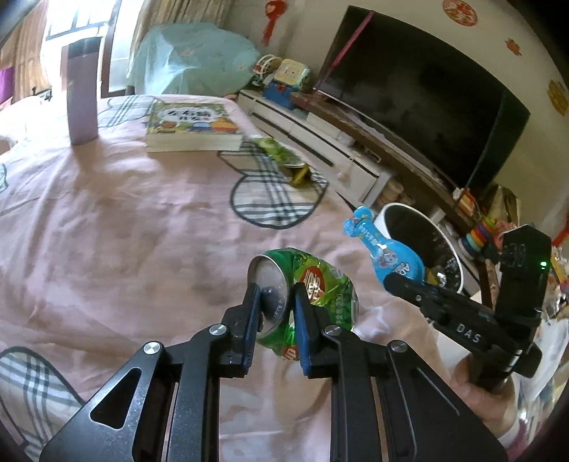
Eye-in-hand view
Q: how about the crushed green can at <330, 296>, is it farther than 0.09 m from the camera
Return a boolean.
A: True
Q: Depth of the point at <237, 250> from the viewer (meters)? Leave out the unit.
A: 0.217
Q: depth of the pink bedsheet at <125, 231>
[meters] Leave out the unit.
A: 0.186
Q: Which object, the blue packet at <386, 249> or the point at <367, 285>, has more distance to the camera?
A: point at <367, 285>
